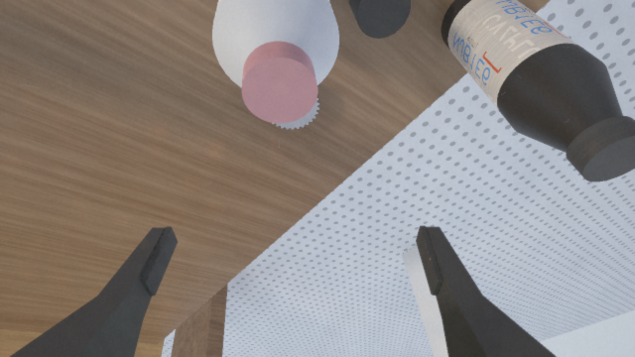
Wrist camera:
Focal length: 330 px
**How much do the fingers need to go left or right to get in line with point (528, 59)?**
right 12.1 cm

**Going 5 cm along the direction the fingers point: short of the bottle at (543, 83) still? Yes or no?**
yes

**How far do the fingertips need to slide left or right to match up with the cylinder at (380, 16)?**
right 4.8 cm

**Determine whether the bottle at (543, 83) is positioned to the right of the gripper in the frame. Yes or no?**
yes

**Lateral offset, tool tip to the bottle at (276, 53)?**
left 0.7 cm

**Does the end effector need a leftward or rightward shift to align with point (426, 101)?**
right

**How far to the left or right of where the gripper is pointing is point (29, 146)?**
left 24.9 cm

